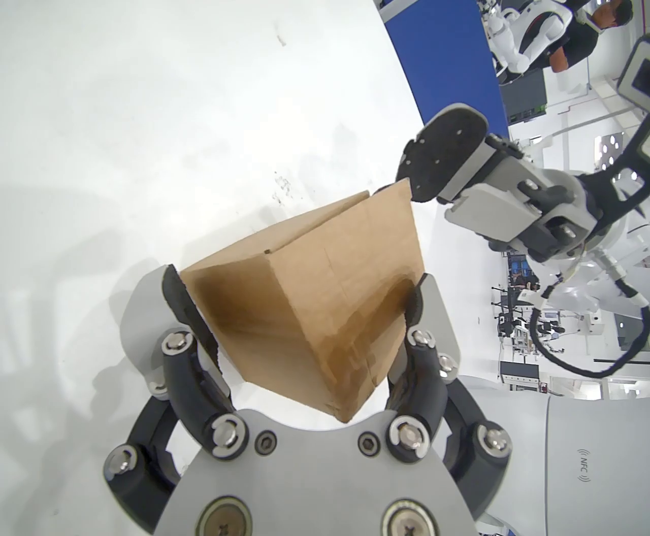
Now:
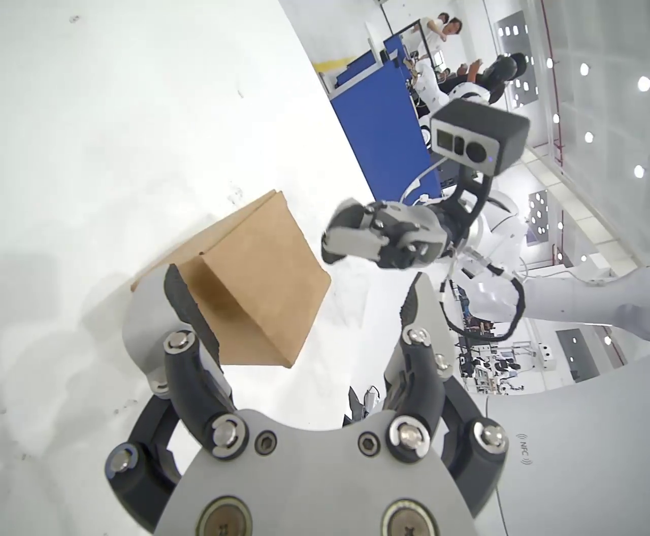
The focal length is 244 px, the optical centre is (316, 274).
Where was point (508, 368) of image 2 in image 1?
[550, 331]
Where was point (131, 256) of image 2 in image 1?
hidden
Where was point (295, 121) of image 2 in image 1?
[348, 68]
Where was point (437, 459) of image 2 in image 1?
on the gripper
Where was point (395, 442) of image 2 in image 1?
on the gripper
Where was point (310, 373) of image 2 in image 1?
hidden
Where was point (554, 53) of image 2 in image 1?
out of view
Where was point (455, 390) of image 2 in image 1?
on the gripper
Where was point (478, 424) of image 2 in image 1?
on the gripper
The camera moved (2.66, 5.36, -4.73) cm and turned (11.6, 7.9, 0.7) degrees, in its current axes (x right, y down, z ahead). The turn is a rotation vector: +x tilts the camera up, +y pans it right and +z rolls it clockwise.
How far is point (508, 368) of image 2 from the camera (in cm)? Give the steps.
In image 1: (550, 331)
Lens distortion: too large to triangulate
Depth ≈ 599.5 cm
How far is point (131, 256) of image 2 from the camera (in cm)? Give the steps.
In image 1: hidden, so can't triangulate
Depth ≈ 15.1 cm
